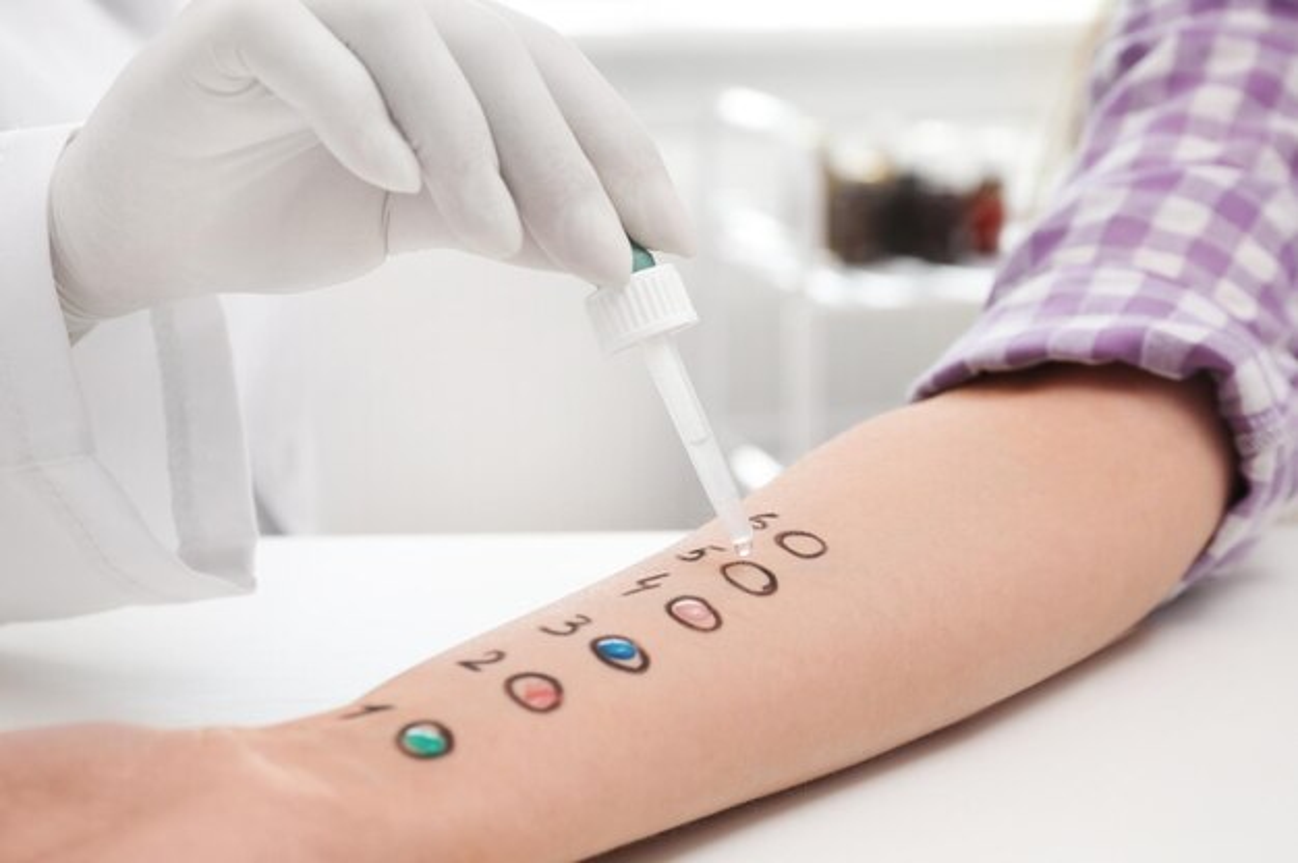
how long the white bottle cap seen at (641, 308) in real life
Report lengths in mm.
About 19mm.
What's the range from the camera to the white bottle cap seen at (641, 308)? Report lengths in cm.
About 49.1cm.
